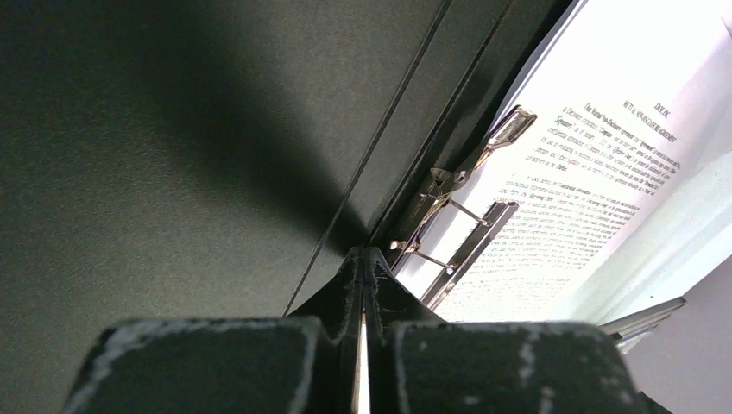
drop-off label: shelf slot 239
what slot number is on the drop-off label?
the label says slot 239.
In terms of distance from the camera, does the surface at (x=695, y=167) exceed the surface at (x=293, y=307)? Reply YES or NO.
YES.
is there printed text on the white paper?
yes, there is
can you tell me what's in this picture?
a black gripper is reaching toward an open dark folder with a metal fastener holding printed white pages.
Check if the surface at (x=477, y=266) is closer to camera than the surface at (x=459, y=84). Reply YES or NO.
NO.
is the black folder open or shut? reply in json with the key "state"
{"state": "open"}
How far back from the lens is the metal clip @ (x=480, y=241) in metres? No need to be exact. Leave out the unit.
0.18
